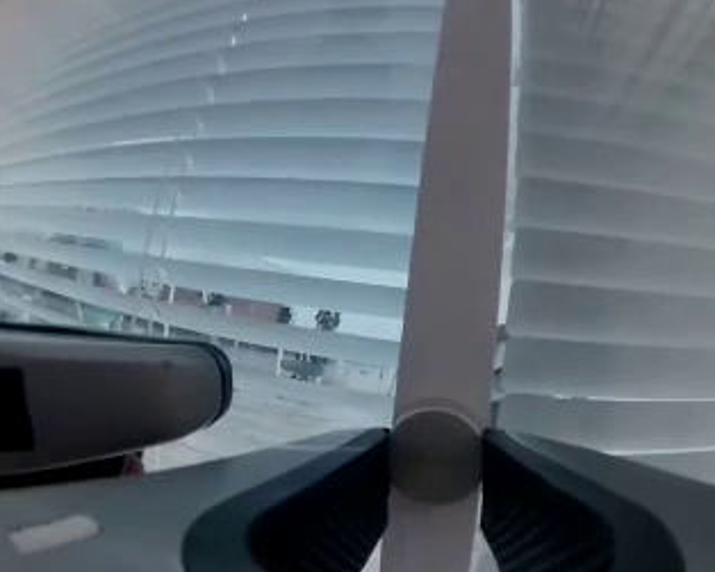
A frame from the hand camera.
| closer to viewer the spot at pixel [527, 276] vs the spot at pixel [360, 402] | spot at pixel [527, 276] |
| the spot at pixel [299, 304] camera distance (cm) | 16.7 |
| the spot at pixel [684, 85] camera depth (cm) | 11.6 |
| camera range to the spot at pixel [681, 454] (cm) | 10.3 |
